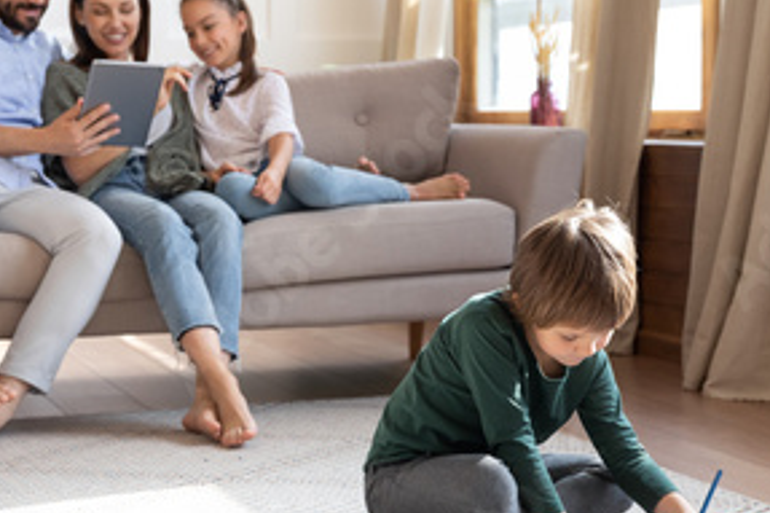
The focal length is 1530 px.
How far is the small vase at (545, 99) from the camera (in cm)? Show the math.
Edges: (546, 77), (546, 126)
Real size ≈ 14.0 cm
Apparent size = 126 - 77 = 49 px
Depth = focal length × real size / apparent size = 1530 × 14.0 / 49 = 437.1 cm
